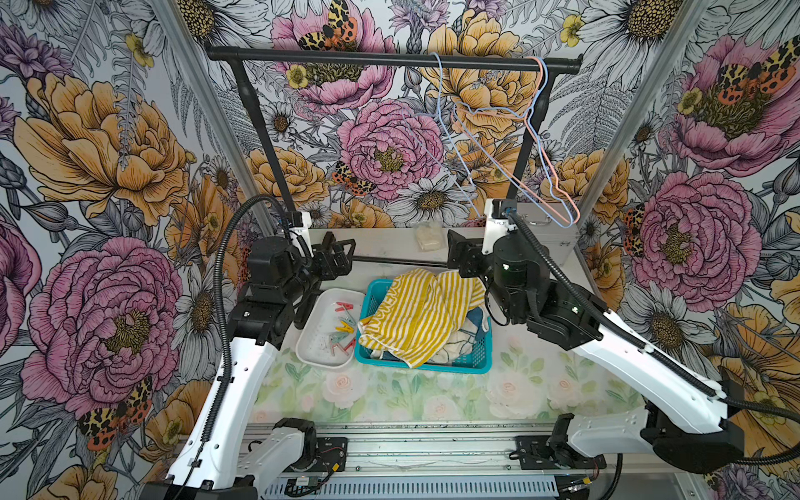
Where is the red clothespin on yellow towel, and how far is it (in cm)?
(349, 347), 91.9 cm
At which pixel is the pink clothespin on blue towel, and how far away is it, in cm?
(338, 344), 92.1 cm
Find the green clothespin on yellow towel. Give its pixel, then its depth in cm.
(334, 338), 92.7 cm
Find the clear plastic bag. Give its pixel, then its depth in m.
(429, 234), 1.230 m
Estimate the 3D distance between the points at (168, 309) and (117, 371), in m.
0.164
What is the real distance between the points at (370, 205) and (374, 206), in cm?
1.6
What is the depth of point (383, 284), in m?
0.966
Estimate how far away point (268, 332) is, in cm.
46.4
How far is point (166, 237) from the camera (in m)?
0.735
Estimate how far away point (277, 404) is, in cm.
82.6
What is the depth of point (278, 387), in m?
0.860
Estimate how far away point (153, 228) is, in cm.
69.7
